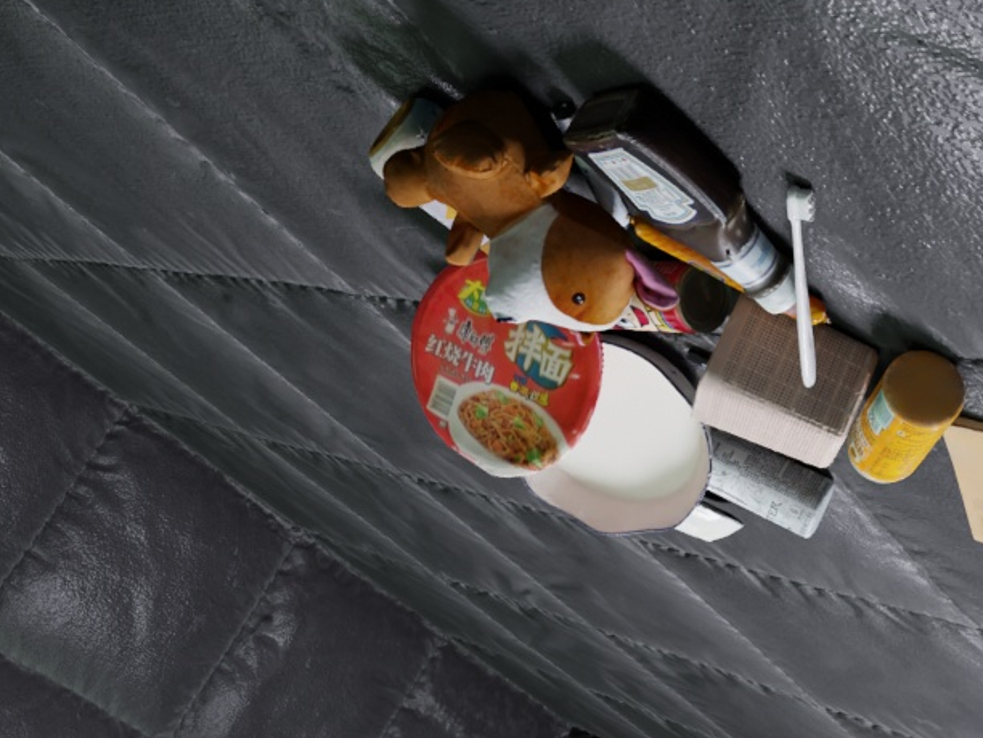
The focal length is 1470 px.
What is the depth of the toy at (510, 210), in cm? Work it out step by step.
Edges: (444, 110), (611, 328)
Real span parallel to the image plane ~ 18.9 cm
Span in pixels = sqrt((611 - 444)**2 + (328 - 110)**2) = 275 px
Depth = focal length * real span / span in pixels = 1470 * 18.9 / 275 = 101.0 cm
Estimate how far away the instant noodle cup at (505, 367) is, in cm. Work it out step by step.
Edges: (413, 317), (585, 431)
Real span parallel to the image plane ~ 17.5 cm
Span in pixels = sqrt((585 - 413)**2 + (431 - 317)**2) = 206 px
Depth = focal length * real span / span in pixels = 1470 * 17.5 / 206 = 124.9 cm
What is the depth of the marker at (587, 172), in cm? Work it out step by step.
Edges: (574, 109), (628, 229)
Real span parallel to the image plane ~ 9.2 cm
Span in pixels = sqrt((628 - 574)**2 + (229 - 109)**2) = 132 px
Depth = focal length * real span / span in pixels = 1470 * 9.2 / 132 = 102.5 cm
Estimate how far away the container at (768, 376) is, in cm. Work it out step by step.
Edges: (711, 354), (859, 411)
Real span parallel to the image plane ~ 11.7 cm
Span in pixels = sqrt((859 - 711)**2 + (411 - 354)**2) = 159 px
Depth = focal length * real span / span in pixels = 1470 * 11.7 / 159 = 108.2 cm
